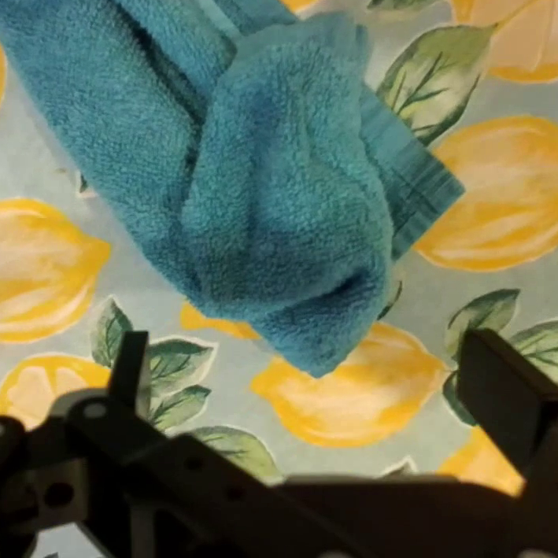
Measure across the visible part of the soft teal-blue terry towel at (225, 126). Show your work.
True span ≈ 12.1 cm
Endpoints: (114, 212), (358, 26)
Span in the image = √((358 − 114)² + (212 − 26)²) = 307 px
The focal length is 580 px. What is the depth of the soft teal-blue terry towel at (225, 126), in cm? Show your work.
Depth = focal length × true span ÷ span in the image = 580 × 12.1 ÷ 307 = 22.9 cm
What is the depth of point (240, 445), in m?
0.286
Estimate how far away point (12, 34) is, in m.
0.224
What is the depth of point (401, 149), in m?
0.241
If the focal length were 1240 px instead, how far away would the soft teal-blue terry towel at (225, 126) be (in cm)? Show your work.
Depth = focal length × true span ÷ span in the image = 1240 × 12.1 ÷ 307 = 48.9 cm
